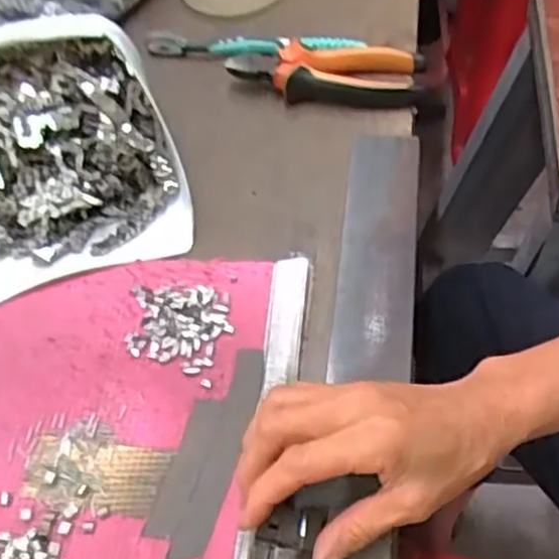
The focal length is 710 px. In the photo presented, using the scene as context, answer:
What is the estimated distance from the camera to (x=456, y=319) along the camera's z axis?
25.04 inches

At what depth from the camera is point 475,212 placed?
1016mm

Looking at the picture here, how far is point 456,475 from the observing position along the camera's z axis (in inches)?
12.92

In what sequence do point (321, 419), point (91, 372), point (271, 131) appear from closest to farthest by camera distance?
1. point (321, 419)
2. point (91, 372)
3. point (271, 131)

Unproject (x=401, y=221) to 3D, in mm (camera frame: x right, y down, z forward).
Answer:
(84, -39, 477)

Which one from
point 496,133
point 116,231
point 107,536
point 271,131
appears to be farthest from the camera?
point 496,133

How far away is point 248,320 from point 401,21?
13.65 inches

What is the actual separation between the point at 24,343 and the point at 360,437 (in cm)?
23.1

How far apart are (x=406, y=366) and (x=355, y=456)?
0.335 feet

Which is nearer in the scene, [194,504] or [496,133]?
[194,504]

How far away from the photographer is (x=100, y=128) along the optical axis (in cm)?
49.9

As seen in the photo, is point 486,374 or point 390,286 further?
point 390,286

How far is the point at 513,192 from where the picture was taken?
0.967m

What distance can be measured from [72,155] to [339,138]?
0.615ft

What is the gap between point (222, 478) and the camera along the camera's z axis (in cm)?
38.1

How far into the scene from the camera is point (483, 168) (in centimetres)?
93.5

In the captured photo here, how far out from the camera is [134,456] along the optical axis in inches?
15.55

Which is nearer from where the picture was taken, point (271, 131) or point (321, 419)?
point (321, 419)

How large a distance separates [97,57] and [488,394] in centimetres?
35.8

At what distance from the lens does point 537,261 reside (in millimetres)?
614

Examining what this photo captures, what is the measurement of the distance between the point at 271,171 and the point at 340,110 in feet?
0.255

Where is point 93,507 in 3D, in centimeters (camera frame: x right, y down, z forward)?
(-9.5, 11.9, 38.0)

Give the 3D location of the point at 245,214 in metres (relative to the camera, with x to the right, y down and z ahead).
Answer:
(-0.022, -0.045, 0.508)
